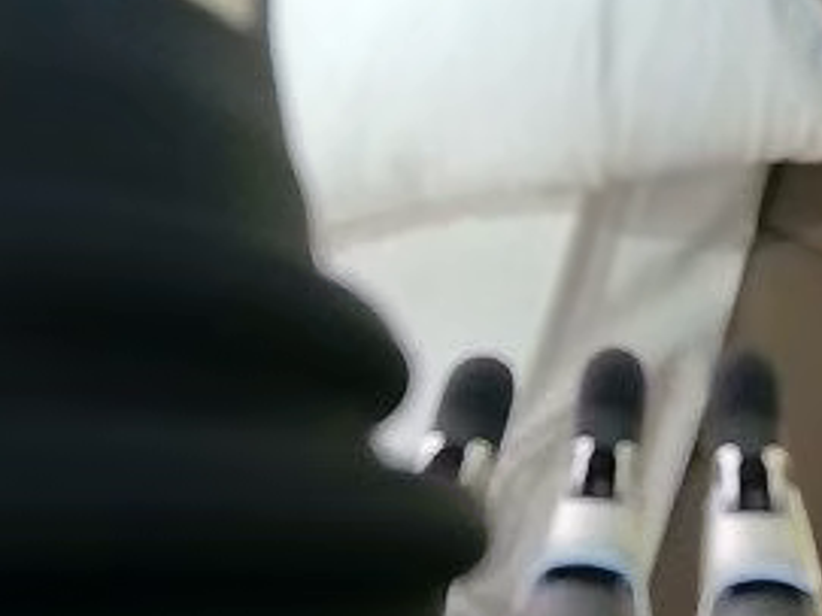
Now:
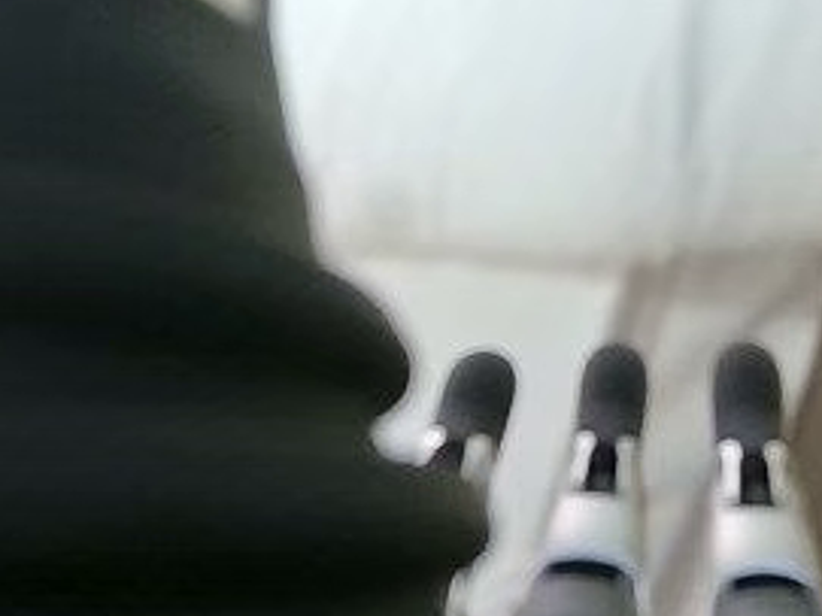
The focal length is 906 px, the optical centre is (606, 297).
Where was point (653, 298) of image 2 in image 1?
[605, 229]
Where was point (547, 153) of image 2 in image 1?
[507, 103]
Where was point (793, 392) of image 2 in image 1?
[723, 313]
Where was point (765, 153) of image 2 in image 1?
[660, 92]
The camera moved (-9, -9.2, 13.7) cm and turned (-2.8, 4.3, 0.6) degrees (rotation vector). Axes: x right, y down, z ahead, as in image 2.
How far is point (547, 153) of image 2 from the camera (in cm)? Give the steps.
In image 1: (507, 103)
Lens distortion: small
Without the rotation = (507, 103) rotated by (2.8, -4.3, -0.6) degrees = (434, 55)
Parallax in x = 434 - 547 = -113 px
Pixels from centre = 434 - 606 = -172 px
Depth = (focal length × move right - pixels from centre × move ahead) / parallax = (906 × (-9) - (-172) × 13.7) / (-113) = (-8154 - (-2356.4)) / (-113) = -5797.6 / (-113) = 51.3 cm
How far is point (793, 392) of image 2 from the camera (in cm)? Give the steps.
In image 1: (723, 313)
Lens distortion: small
Without the rotation = (723, 313) rotated by (2.8, -4.3, -0.6) degrees = (654, 268)
Parallax in x = 654 - 793 = -139 px
Pixels from centre = 654 - 606 = 48 px
Depth = (focal length × move right - pixels from centre × move ahead) / parallax = (906 × (-9) - 48 × 13.7) / (-139) = (-8154 - 657.6) / (-139) = -8811.6 / (-139) = 63.4 cm
